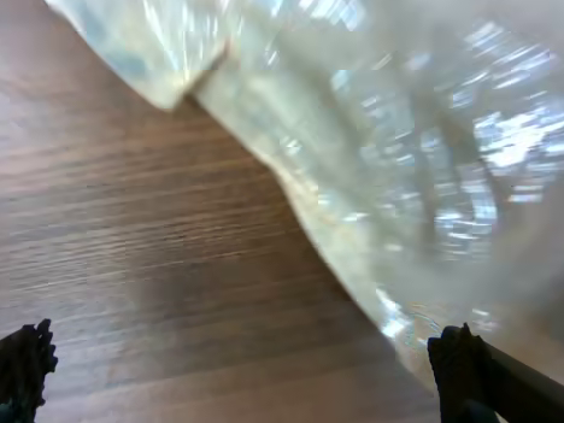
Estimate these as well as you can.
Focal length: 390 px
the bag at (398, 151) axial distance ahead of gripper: 62 mm.
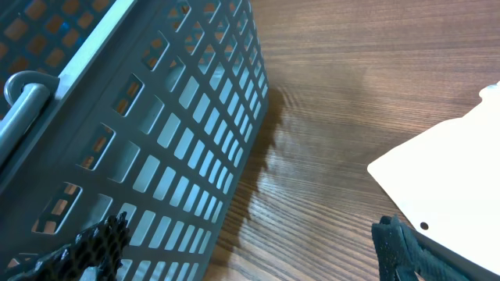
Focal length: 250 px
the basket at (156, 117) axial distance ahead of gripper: 101 mm.
